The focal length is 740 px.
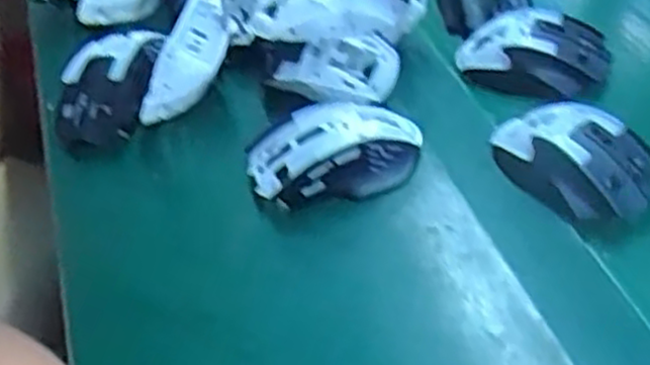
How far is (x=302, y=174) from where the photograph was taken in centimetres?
48.0

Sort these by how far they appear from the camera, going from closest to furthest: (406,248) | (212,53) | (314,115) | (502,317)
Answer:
(502,317) → (406,248) → (314,115) → (212,53)

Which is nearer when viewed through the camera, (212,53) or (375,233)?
(375,233)

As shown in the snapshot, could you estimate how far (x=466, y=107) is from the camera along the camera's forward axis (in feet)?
1.787

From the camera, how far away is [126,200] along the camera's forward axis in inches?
21.28

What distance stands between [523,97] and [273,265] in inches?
8.78

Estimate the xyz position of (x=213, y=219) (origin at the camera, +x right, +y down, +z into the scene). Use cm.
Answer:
(-7.1, 2.5, 49.9)

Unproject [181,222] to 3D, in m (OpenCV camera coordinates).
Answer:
(-0.093, 0.027, 0.508)

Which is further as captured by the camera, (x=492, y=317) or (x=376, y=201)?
(x=376, y=201)

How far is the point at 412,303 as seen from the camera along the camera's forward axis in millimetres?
423

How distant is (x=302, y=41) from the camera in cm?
52.8

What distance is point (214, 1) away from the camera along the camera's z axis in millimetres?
572

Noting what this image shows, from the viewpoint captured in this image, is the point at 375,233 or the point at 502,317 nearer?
the point at 502,317

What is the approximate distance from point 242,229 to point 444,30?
0.255 m

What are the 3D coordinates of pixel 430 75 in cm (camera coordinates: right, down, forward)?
(8.2, -8.3, 57.6)

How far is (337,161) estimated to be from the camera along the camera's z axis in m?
0.476

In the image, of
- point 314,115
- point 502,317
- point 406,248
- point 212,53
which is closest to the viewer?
point 502,317

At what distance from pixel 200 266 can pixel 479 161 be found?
19.3 centimetres

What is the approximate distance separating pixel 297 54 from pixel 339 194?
11.0 centimetres

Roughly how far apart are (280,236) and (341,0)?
16.9cm

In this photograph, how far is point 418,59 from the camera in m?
0.583

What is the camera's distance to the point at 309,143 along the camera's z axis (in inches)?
19.21

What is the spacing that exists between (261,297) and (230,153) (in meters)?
0.131
